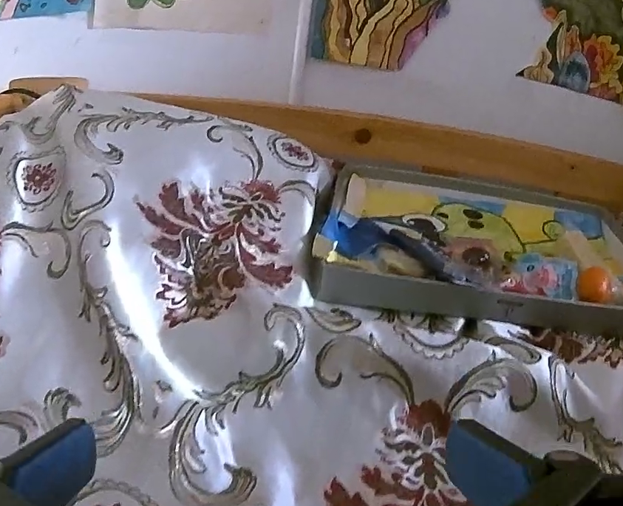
**Question:** Estimate the camera's range to the surface at <294, 399>.
**Answer:** 14.9 inches.

**Question:** How far is the tray located at <489, 306> to the surface at <315, 490>?
**Answer:** 9.0 inches.

**Question:** Guess how far the tray located at <489, 306> is from the lens.
**Answer:** 18.1 inches.

**Question:** Would you say the surface at <315, 490> is behind the surface at <46, 261>, depth-wise, from the camera's view? Reply YES or NO.
**Answer:** NO.

**Question:** the depth at the surface at <327, 67>?
**Answer:** 28.1 inches.

**Question:** How far is the surface at <388, 78> from me, looking through this camera?
**Answer:** 28.1 inches.

**Question:** Range to the surface at <32, 371>?
**Answer:** 12.7 inches.

**Question:** In three-dimensional space, how far apart are the surface at <389, 404> and the surface at <388, 78>?
**Answer:** 19.1 inches.

